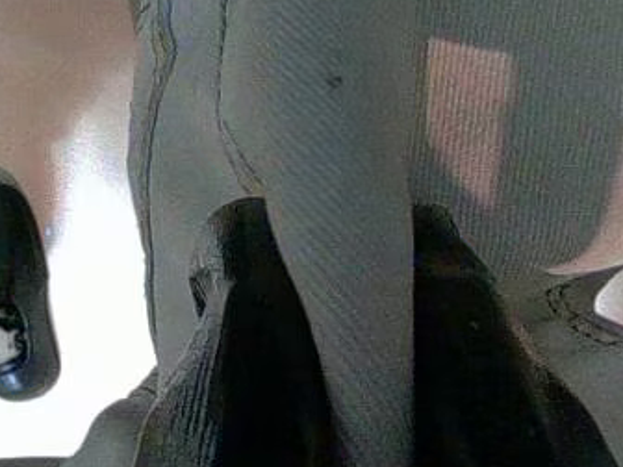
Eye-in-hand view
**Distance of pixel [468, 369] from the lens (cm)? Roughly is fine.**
Pixel [468, 369] sits about 6 cm away.

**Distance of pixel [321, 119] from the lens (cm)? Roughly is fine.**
Pixel [321, 119] sits about 8 cm away.

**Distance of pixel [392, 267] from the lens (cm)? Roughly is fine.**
Pixel [392, 267] sits about 7 cm away.

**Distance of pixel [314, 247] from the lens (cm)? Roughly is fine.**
Pixel [314, 247] sits about 7 cm away.

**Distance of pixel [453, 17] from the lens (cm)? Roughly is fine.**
Pixel [453, 17] sits about 11 cm away.

